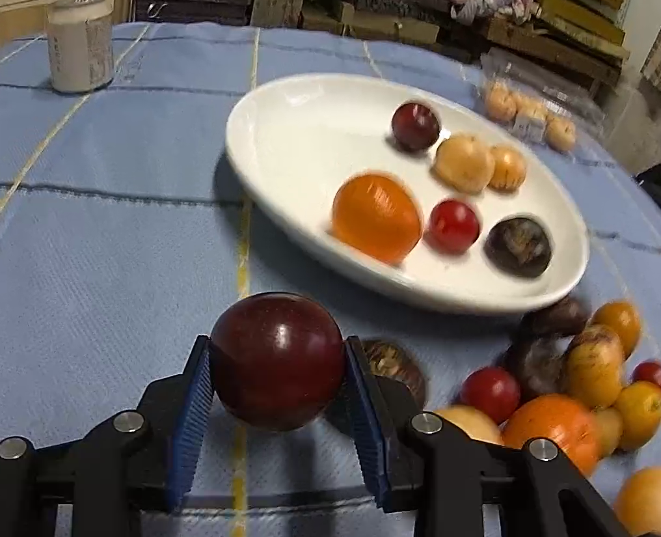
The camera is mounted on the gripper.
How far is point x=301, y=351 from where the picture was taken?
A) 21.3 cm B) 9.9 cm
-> B)
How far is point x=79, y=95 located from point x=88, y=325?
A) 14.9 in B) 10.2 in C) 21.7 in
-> B)
